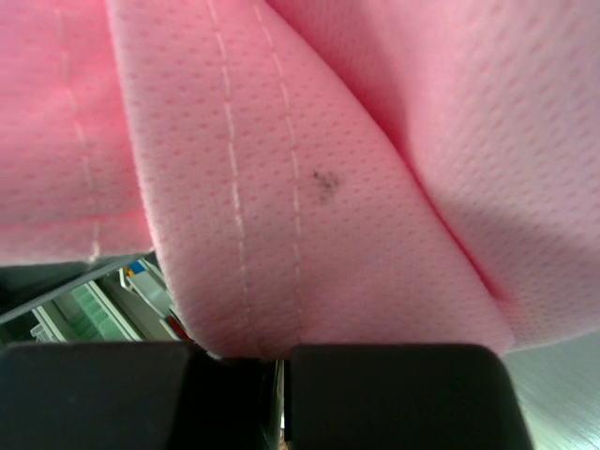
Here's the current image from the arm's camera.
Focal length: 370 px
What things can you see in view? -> Pink fabric, white stitching, a dark spot, black gripper fingers, blurry greenish and white background items
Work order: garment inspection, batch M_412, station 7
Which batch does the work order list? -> M_412
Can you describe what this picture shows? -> A close-up of pink, dimpled fabric with two lines of stitching and a small dark smudge hangs above two dark gripper fingers, with a blurry background below.
How far back from the lens is point (292,322)? Measure in mm. No need to be exact. -> 64 mm
I'd like the distance from the camera to the point seen at (262,234). Measure in mm. No need to be exact. -> 61 mm
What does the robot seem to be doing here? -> It seems to be handling a piece of pink cloth.
